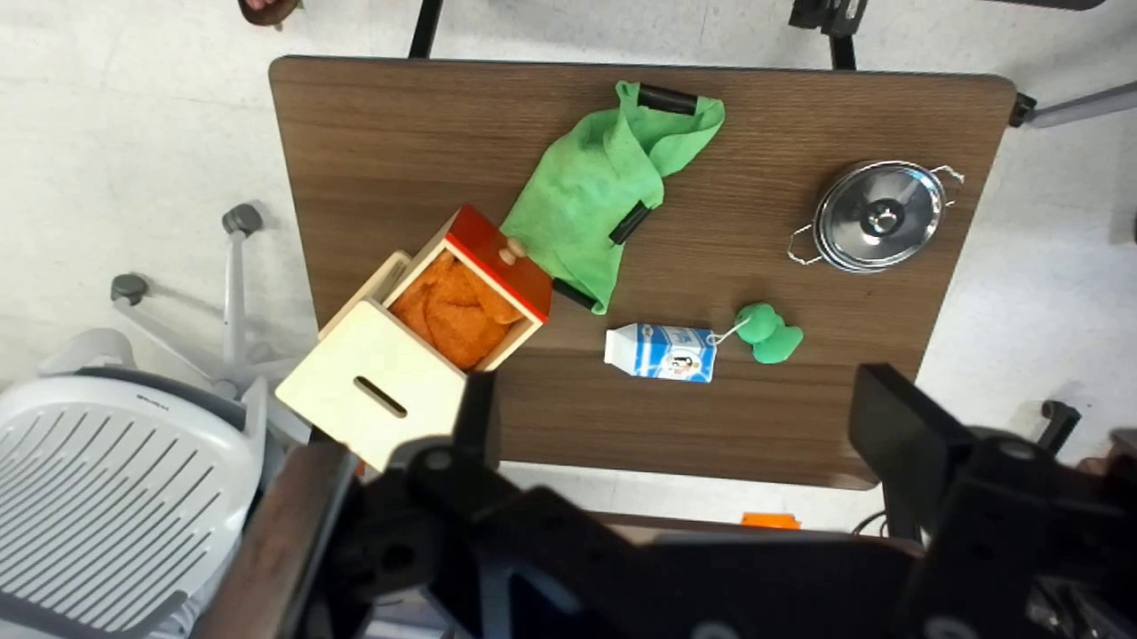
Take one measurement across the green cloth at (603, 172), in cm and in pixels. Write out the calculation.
Actual span ≈ 10.8 cm
Opposite edges: (554, 142), (657, 206)
Span in pixels = sqrt((657 - 554)^2 + (206 - 142)^2) = 121 px
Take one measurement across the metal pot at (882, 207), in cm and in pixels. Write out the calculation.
Actual span ≈ 9.6 cm
Opposite edges: (834, 183), (918, 250)
Span in pixels = sqrt((918 - 834)^2 + (250 - 183)^2) = 107 px
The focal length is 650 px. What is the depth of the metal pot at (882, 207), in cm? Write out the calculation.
Depth = focal length * actual span / span in pixels = 650 * 9.6 / 107 = 58.3 cm
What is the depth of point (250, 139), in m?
1.380
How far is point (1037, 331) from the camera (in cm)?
138.5
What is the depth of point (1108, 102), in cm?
105.0
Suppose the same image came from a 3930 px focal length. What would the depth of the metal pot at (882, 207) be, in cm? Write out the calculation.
Depth = focal length * actual span / span in pixels = 3930 * 9.6 / 107 = 352.6 cm
